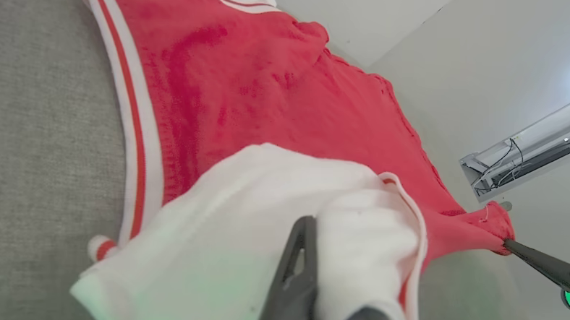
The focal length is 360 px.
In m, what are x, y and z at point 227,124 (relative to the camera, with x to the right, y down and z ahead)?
(-0.034, -0.021, 0.220)

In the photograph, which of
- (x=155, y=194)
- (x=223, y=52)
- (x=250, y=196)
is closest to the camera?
(x=250, y=196)

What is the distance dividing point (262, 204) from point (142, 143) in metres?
0.085

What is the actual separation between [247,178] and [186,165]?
61 mm

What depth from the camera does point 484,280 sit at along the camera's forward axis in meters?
0.440

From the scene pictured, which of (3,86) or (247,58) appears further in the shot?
(247,58)

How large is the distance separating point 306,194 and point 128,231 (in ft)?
0.262

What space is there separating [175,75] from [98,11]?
50 millimetres

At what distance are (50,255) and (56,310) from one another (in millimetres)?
20

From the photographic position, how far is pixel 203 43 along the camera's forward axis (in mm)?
238

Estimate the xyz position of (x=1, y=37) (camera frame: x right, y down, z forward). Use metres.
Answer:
(-0.128, -0.055, 0.171)

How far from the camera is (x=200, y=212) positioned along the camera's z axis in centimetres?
12.7

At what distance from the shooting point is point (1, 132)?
0.492 feet

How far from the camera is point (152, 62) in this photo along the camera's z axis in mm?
204

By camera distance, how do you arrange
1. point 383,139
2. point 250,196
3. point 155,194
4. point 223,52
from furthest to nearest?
point 383,139 > point 223,52 > point 155,194 > point 250,196

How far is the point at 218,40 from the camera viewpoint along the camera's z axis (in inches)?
9.76

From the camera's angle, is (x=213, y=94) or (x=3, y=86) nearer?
(x=3, y=86)

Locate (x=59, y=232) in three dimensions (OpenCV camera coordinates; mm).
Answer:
(-87, 28, 144)

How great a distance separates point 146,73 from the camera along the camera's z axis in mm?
199

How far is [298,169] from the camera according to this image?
14.3 centimetres

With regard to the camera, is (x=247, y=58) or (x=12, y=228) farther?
(x=247, y=58)

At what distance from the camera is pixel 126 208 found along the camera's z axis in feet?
0.535

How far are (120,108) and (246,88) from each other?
0.085 metres
